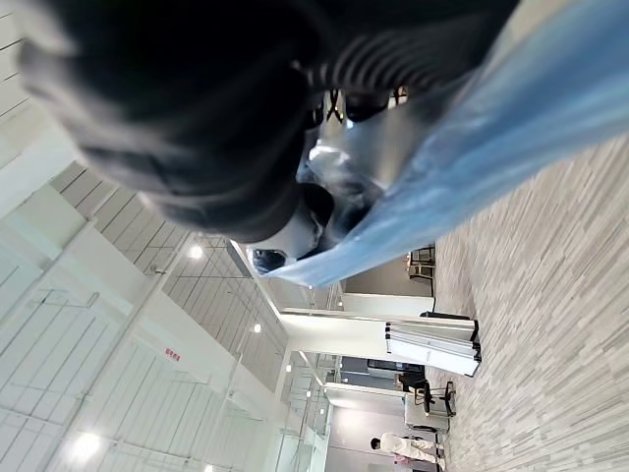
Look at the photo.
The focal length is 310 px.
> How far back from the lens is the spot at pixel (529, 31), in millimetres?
78 millimetres
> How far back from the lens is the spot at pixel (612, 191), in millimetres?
1243 millimetres
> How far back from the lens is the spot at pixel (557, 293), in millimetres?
1617 millimetres
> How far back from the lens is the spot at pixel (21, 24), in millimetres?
50 millimetres
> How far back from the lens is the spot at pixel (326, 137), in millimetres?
106 millimetres
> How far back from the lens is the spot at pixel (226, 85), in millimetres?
56 millimetres
